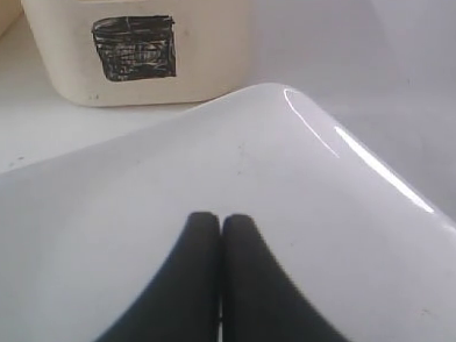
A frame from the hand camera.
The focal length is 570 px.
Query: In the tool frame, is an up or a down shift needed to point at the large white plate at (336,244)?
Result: down
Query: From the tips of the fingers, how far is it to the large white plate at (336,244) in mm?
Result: approximately 208 mm
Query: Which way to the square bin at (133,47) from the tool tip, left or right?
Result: left
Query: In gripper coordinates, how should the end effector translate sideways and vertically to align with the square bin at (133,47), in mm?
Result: left by 53 mm, then down by 29 mm
